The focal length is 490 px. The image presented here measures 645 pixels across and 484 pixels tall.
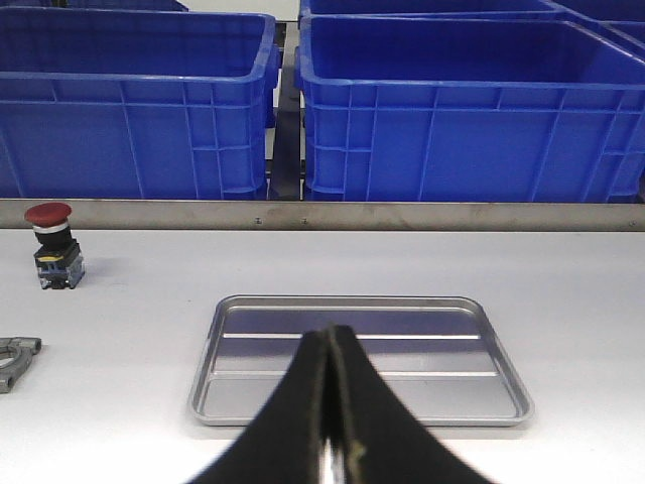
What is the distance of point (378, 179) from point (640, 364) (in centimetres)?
31.4

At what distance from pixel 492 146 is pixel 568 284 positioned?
0.557 ft

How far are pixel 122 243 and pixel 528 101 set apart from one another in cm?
46.9

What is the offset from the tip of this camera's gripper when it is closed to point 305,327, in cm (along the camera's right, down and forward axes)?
(-1.5, 5.1, 31.1)

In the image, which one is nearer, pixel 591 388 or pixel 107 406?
pixel 107 406

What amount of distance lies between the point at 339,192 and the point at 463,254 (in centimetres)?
16.0

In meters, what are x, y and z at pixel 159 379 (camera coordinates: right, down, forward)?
(-0.119, 0.111, 0.372)

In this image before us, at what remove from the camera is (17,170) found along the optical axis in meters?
0.57

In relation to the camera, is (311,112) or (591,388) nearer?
(591,388)

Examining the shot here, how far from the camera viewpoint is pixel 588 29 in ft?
2.42

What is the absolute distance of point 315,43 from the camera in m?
0.78

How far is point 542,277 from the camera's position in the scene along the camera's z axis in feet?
1.68

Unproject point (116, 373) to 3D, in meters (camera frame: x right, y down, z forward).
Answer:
(-0.153, 0.108, 0.376)

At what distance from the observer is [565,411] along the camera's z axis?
0.35 meters

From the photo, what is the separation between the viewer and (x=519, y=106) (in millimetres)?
533

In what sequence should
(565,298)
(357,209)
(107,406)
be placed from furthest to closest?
1. (357,209)
2. (565,298)
3. (107,406)

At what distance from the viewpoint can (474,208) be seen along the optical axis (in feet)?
1.97

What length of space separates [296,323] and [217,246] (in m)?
0.17

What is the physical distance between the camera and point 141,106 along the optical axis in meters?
0.53

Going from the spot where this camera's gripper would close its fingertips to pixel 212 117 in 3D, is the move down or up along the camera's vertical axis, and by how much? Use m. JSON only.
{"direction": "up", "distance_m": 0.154}

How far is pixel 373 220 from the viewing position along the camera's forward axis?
0.61 meters

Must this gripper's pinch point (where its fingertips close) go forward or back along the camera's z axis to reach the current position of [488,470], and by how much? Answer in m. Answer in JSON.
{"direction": "forward", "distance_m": 0.192}

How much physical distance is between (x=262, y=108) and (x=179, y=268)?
202 mm

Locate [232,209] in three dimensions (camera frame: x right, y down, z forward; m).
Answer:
(-0.104, -0.025, 0.594)

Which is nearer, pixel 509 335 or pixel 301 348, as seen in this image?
pixel 301 348

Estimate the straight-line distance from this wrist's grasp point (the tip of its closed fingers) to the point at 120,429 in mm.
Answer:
271

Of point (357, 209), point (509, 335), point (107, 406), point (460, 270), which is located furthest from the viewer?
point (357, 209)
